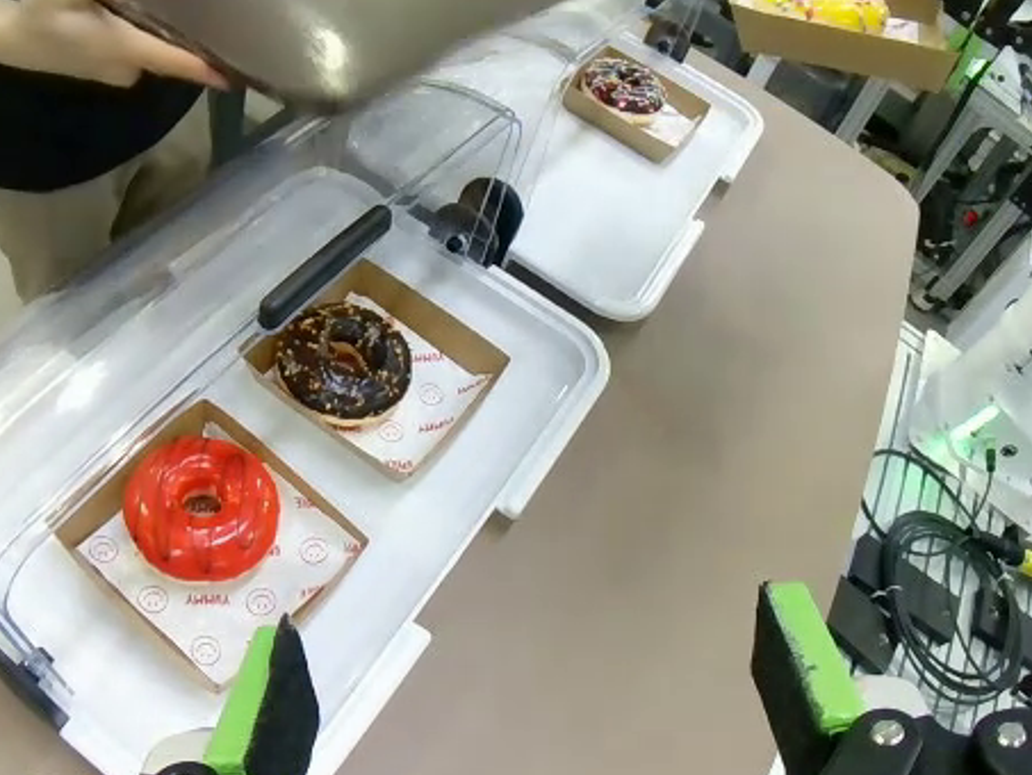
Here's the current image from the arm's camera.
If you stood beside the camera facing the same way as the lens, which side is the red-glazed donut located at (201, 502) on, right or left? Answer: Left.
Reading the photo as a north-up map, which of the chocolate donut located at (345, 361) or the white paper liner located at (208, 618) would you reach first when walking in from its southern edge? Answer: The white paper liner.
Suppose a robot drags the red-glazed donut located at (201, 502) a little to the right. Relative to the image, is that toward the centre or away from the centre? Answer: Toward the centre.
